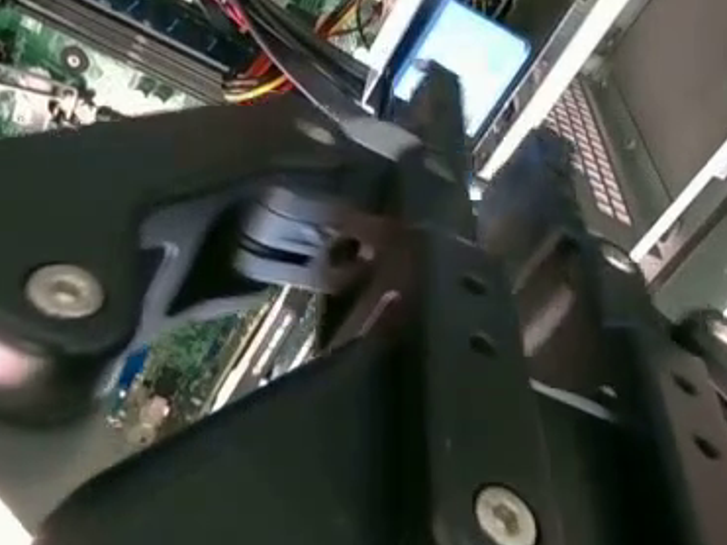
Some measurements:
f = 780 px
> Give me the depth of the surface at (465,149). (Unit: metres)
0.132 m.
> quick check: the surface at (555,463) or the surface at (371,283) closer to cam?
The surface at (555,463).
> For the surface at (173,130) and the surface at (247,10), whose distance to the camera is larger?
The surface at (247,10).
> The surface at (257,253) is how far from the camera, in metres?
0.107 m.
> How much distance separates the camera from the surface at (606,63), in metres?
0.316 m.
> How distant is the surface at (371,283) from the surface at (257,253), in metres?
0.016 m.
